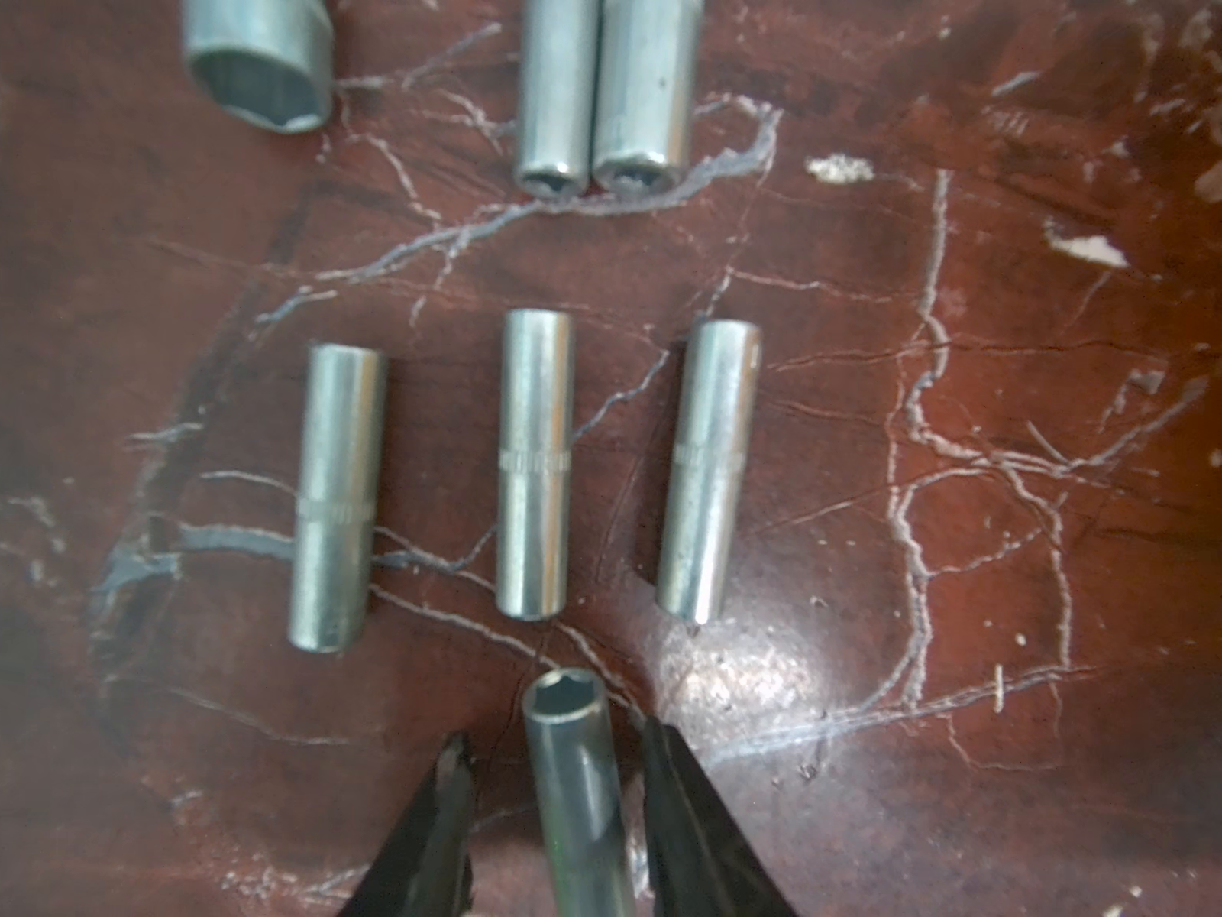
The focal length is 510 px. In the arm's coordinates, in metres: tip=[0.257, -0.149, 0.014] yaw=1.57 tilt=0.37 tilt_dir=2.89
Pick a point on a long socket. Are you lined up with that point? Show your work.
Long socket: pixel (346, 371)
Going straight down, the gripper lands at: (562, 747)
Error right in the picture ≈ -0.033 m
Error up in the picture ≈ 0.065 m
Picture right, in the arm's axes = (cos(yaw), sin(yaw)) = (cos(1.57), sin(1.57)) = (0.001, 1.000)
Picture up, in the arm's axes = (-sin(yaw), cos(yaw)) = (-1.000, 0.001)
Move = error right * picture right + error up * picture up = -0.033 * (0.001, 1.000) + 0.065 * (-1.000, 0.001) = (-0.065, -0.033) m
New position = tip + move = (0.257, -0.149) + (-0.065, -0.033) = (0.192, -0.182) m
Length of the move = sqrt((-0.065)^2 + (-0.033)^2) = 0.073 m
Lined up (within 0.02 m)? 0.073 >= 0.02, so no
